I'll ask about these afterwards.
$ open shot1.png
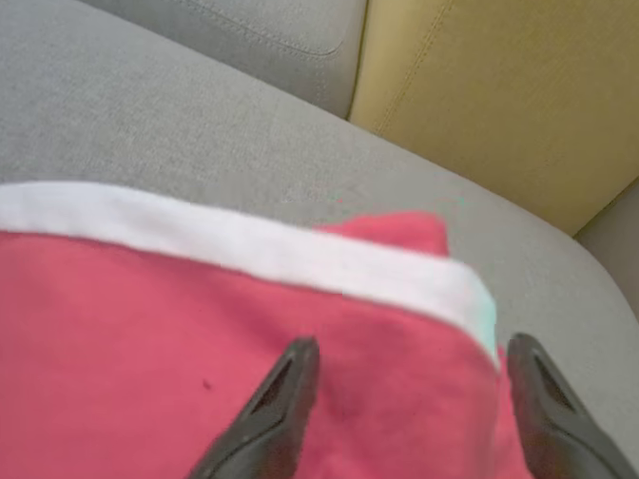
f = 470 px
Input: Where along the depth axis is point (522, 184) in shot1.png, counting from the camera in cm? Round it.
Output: Along the camera's viewing axis, point (522, 184) in shot1.png is 47cm out.
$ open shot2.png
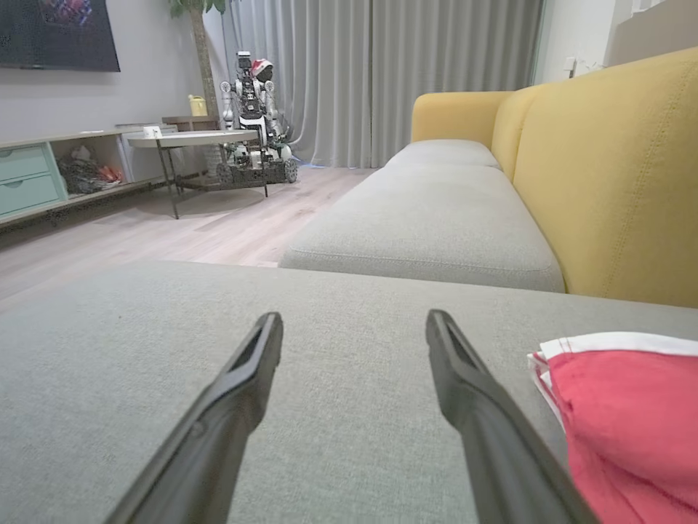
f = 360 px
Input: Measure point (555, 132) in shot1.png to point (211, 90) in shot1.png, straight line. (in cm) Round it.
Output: The vector from point (555, 132) in shot1.png to point (211, 90) in shot1.png has a length of 31cm.
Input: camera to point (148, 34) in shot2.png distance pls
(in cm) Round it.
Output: Along the camera's viewing axis, point (148, 34) in shot2.png is 266cm out.
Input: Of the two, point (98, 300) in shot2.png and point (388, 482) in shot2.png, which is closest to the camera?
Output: Between point (98, 300) in shot2.png and point (388, 482) in shot2.png, the lens is nearest to point (388, 482) in shot2.png.
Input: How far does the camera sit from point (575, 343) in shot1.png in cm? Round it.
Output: The picture puts point (575, 343) in shot1.png at a depth of 30cm.
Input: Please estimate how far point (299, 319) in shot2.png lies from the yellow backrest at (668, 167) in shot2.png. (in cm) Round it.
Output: The distance from point (299, 319) in shot2.png to the yellow backrest at (668, 167) in shot2.png is 52cm.
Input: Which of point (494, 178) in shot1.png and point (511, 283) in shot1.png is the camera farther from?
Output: Depth comparison of point (494, 178) in shot1.png and point (511, 283) in shot1.png: the farther is point (494, 178) in shot1.png.
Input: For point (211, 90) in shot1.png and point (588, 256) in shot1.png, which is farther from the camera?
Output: In terms of distance to the camera, between point (211, 90) in shot1.png and point (588, 256) in shot1.png the larger belongs to point (588, 256) in shot1.png.
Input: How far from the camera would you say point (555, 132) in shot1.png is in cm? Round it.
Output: The range from the camera to point (555, 132) in shot1.png is 43cm.
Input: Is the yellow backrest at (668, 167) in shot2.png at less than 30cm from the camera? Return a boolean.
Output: False
